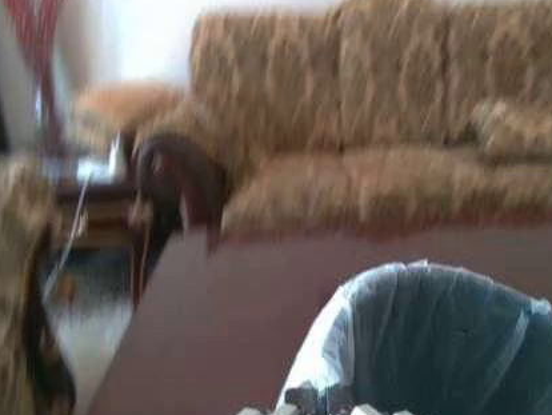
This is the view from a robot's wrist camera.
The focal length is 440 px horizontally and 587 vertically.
Of pixel x=35, y=346 and pixel x=208, y=207, the shallower in depth is pixel x=35, y=346.
The camera sees pixel x=414, y=178 at a depth of 6 ft.
Measured from the camera, pixel x=22, y=8 is 7 ft away.
From the lens, pixel x=140, y=136 is about 6 ft away.
